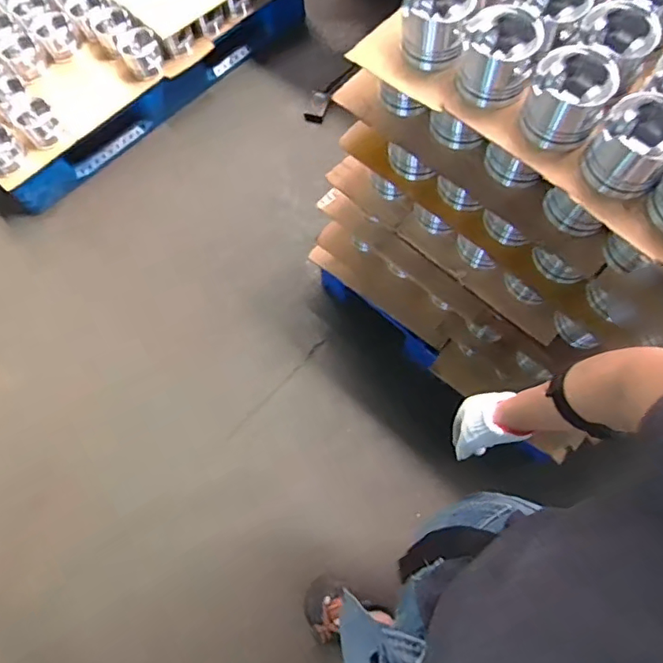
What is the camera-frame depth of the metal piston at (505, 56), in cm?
83.1
